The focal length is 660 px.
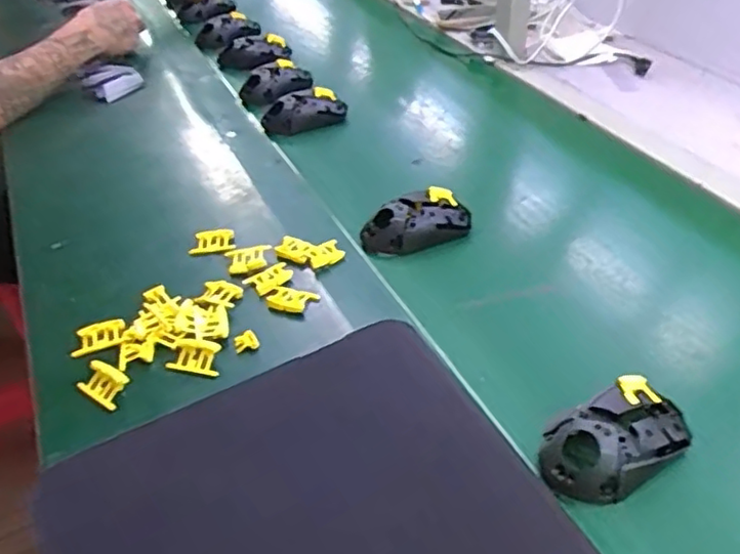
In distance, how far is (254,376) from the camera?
54.9 cm

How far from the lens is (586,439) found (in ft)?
1.526

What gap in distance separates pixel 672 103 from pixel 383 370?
0.665 m

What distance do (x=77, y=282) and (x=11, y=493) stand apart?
0.829 m

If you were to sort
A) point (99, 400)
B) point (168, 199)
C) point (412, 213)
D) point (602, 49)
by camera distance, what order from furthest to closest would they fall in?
point (602, 49) → point (168, 199) → point (412, 213) → point (99, 400)

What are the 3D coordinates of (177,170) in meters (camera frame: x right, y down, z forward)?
(-0.232, -0.130, 0.809)

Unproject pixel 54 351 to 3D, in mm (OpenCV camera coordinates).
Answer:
(-264, 62, 582)

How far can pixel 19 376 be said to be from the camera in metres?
1.314

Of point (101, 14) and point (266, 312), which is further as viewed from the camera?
point (101, 14)

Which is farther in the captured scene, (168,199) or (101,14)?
(101,14)

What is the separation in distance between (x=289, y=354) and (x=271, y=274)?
0.102 meters

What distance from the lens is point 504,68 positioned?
102.8 centimetres

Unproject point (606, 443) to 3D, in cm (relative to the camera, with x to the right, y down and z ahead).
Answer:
(16.0, 11.3, 44.4)

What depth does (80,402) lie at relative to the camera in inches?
21.61

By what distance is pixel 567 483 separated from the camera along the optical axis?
0.446 metres

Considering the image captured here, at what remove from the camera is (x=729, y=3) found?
102.4cm

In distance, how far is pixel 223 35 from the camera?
1.118m

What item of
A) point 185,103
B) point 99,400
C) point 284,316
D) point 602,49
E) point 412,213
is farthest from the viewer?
point 602,49

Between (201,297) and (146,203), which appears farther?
(146,203)

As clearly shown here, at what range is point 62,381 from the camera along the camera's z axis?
1.833 feet

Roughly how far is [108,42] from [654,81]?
2.755 ft

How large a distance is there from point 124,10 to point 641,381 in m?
0.913

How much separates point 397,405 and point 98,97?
0.678 meters
